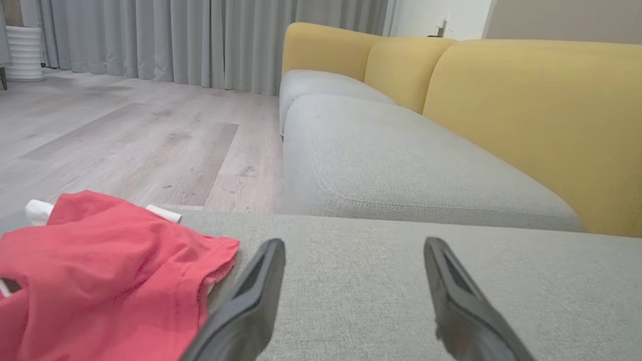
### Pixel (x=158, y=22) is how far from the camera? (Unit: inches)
Maybe 130.5 inches.

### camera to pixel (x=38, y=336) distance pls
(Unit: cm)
Approximately 16.7 centimetres.

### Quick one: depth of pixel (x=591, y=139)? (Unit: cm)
That's 70.4 centimetres.

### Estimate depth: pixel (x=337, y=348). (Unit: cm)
About 20.8 centimetres.

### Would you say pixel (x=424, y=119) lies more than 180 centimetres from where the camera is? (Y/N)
N

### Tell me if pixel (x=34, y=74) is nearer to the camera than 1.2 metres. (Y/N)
N

